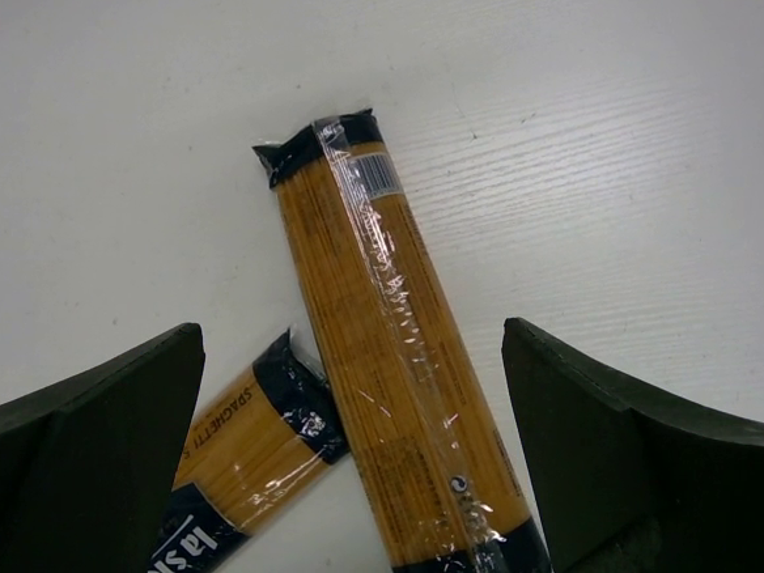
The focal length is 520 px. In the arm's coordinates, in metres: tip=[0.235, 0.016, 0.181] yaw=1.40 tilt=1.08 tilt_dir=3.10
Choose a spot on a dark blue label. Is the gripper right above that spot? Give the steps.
Dark blue label: pixel (198, 538)
Spot straight below the gripper: (417, 345)
Offset right in the image ≈ -0.127 m
Offset up in the image ≈ -0.105 m
Image right, in the arm's axes = (cos(yaw), sin(yaw)) = (cos(1.40), sin(1.40)) = (0.170, 0.985)
Image up, in the arm's axes = (-sin(yaw), cos(yaw)) = (-0.985, 0.170)
Move = offset right * image right + offset up * image up = -0.127 * (0.170, 0.985) + (-0.105) * (-0.985, 0.170) = (0.082, -0.143) m
Target = tip + move = (0.235, 0.016) + (0.082, -0.143) = (0.317, -0.127) m
Length of the move = sqrt(0.082^2 + (-0.143)^2) = 0.165 m
Lined up (within 0.02 m)? 0.165 >= 0.02, so no
